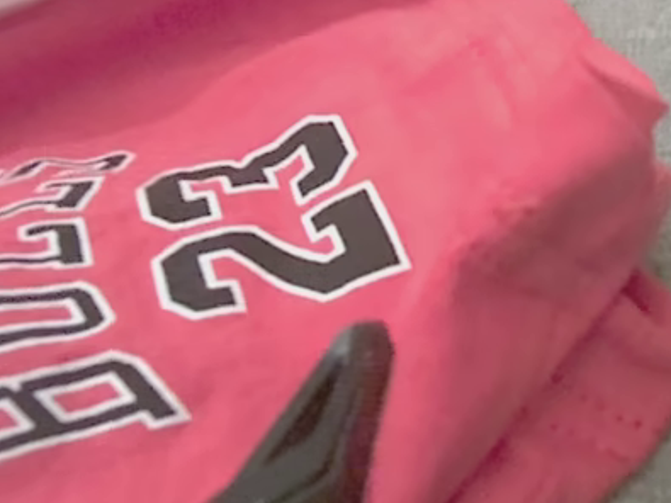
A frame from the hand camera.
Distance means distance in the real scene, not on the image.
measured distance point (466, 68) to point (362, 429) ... 6.0 cm
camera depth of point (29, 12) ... 15.1 cm
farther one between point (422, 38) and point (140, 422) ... Point (422, 38)
